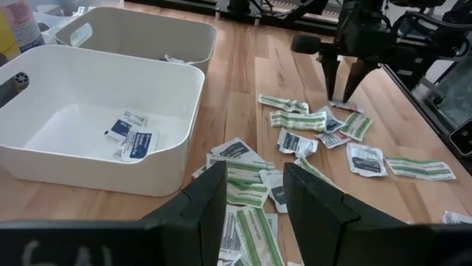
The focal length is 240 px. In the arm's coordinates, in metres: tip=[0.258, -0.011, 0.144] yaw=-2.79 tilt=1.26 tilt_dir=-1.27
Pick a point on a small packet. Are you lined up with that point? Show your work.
Small packet: pixel (364, 155)
Going straight down, the gripper lands: below the picture
Gap right in the picture ≈ 0.186 m
Gap up in the picture ≈ 0.168 m
Picture right, in the arm's axes = (cos(yaw), sin(yaw)) = (cos(-2.79), sin(-2.79)) = (-0.939, -0.344)
Picture up, in the arm's axes = (-sin(yaw), cos(yaw)) = (0.344, -0.939)
Move = gap right * picture right + gap up * picture up = 0.186 * (-0.939, -0.344) + 0.168 * (0.344, -0.939) = (-0.117, -0.222) m
Target = tip + move = (0.258, -0.011) + (-0.117, -0.222) = (0.141, -0.233) m
Distance to move = sqrt((-0.117)^2 + (-0.222)^2) = 0.251 m
Lined up (within 0.02 m)? 0.251 >= 0.02, so no
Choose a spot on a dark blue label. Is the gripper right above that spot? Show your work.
Dark blue label: pixel (143, 137)
Going straight down, the gripper lands: below the picture
Gap right in the picture ≈ -0.107 m
Gap up in the picture ≈ 0.149 m
Picture right, in the arm's axes = (cos(yaw), sin(yaw)) = (cos(-2.79), sin(-2.79)) = (-0.939, -0.344)
Picture up, in the arm's axes = (-sin(yaw), cos(yaw)) = (0.344, -0.939)
Move = gap right * picture right + gap up * picture up = -0.107 * (-0.939, -0.344) + 0.149 * (0.344, -0.939) = (0.152, -0.103) m
Target = tip + move = (0.258, -0.011) + (0.152, -0.103) = (0.410, -0.114) m
Distance to move = sqrt(0.152^2 + (-0.103)^2) = 0.184 m
Lined up (within 0.02 m)? 0.184 >= 0.02, so no
